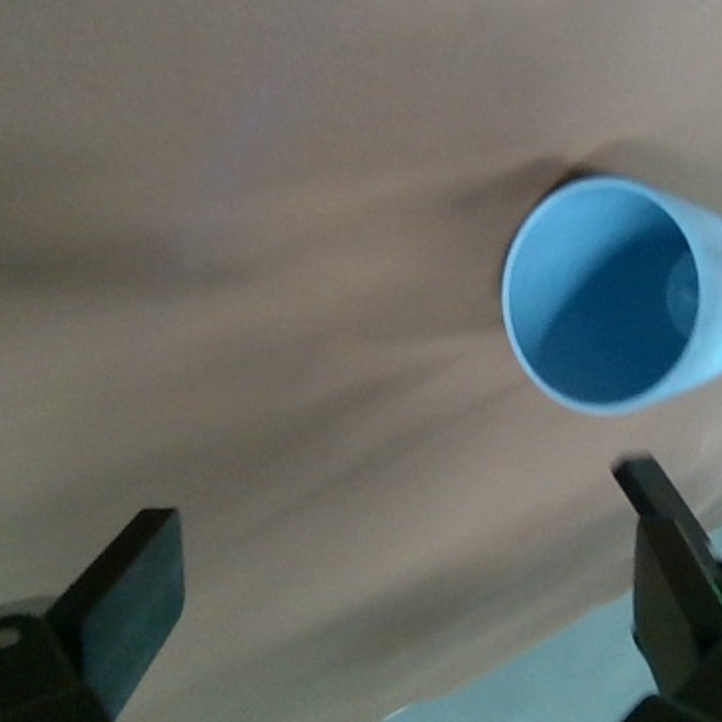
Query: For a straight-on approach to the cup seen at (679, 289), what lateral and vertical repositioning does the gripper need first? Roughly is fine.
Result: Right: 4 in, up: 1 in
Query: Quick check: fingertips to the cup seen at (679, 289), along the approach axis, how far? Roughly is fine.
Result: 7 in
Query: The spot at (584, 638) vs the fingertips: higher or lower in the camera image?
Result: Lower
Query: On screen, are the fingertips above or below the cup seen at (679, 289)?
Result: Below
